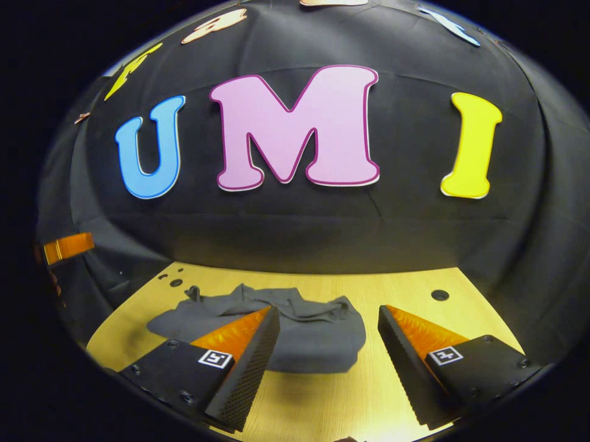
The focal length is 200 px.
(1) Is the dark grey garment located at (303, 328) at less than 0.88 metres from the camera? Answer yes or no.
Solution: Yes.
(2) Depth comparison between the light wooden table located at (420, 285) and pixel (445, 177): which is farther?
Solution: The light wooden table located at (420, 285).
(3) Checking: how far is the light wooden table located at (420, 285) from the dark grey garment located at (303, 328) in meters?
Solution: 0.363 metres.
